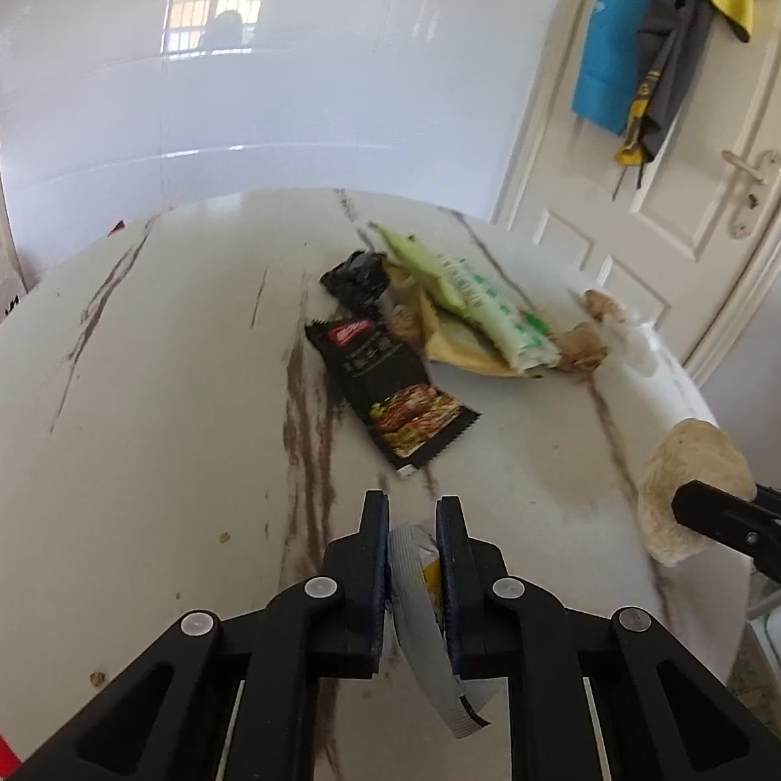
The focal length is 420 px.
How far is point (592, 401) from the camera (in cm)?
29.0
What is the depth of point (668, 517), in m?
0.17
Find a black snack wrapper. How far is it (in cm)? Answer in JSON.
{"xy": [380, 375], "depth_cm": 23.3}
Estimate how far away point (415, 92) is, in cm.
104.8
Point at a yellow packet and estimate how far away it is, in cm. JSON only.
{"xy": [450, 342], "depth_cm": 24.9}
